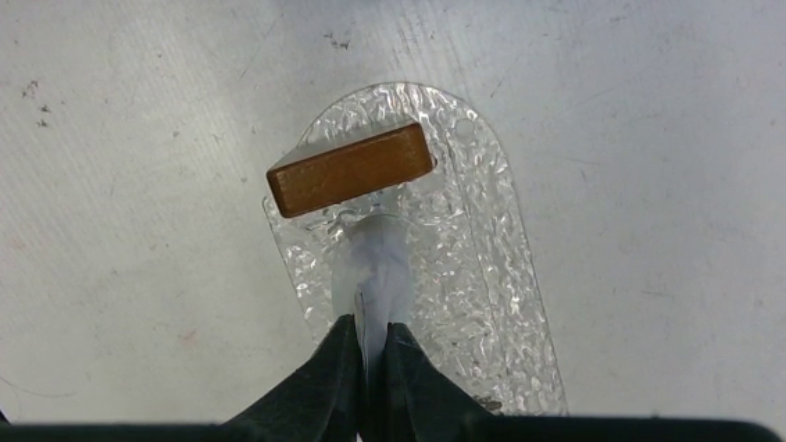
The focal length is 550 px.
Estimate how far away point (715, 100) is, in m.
0.270
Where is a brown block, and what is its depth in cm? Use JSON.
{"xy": [311, 179], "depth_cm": 19.7}
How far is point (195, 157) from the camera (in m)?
0.276
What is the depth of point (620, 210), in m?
0.287
